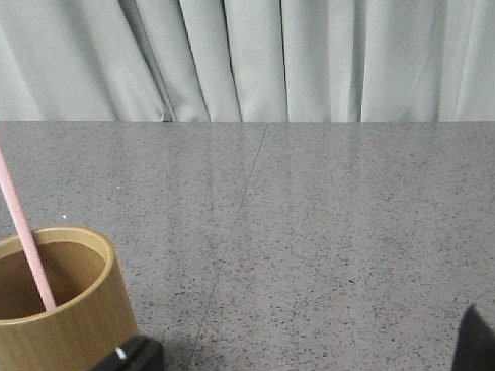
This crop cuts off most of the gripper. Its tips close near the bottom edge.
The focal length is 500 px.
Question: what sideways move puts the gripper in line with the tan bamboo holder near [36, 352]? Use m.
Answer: left 0.132

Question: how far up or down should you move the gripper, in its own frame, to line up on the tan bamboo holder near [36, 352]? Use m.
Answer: down 0.073

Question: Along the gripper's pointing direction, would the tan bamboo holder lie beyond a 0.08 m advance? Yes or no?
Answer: Yes.

